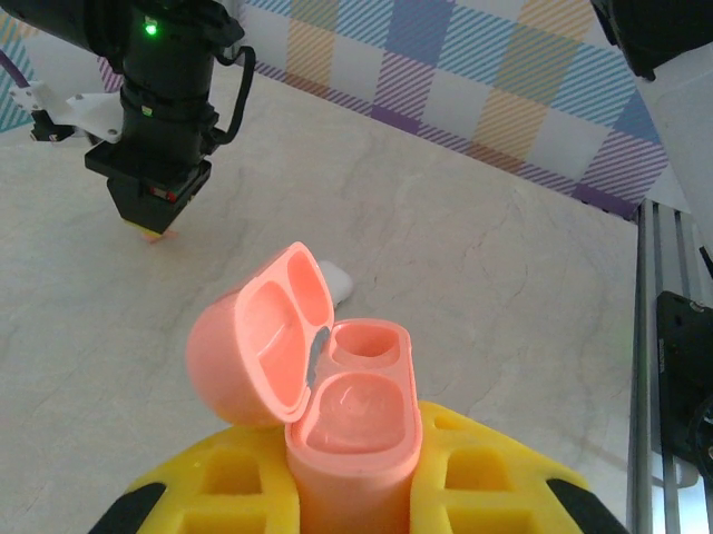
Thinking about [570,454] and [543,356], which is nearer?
[570,454]

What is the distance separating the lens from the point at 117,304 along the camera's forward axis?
35.8cm

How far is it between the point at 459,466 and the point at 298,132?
584 millimetres

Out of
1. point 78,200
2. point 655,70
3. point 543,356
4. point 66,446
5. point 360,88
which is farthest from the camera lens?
point 360,88

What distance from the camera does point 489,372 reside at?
1.210 ft

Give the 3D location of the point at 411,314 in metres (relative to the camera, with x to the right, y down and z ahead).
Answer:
(0.056, 0.042, 0.401)

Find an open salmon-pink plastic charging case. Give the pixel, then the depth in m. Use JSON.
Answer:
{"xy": [352, 414], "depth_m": 0.072}

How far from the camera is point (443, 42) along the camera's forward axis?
2.084 ft

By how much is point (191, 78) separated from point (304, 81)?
534mm

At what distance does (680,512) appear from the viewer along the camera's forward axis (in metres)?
0.31

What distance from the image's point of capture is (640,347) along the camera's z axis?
41.7cm

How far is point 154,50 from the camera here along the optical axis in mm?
266

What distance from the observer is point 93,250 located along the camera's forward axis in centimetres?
39.3

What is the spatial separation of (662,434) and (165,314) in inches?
16.42

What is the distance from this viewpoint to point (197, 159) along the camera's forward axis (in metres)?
0.34

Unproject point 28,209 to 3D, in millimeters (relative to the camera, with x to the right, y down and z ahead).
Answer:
(-310, -57, 417)

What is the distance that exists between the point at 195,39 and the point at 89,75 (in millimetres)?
431

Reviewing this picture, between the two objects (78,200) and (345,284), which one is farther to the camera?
(78,200)
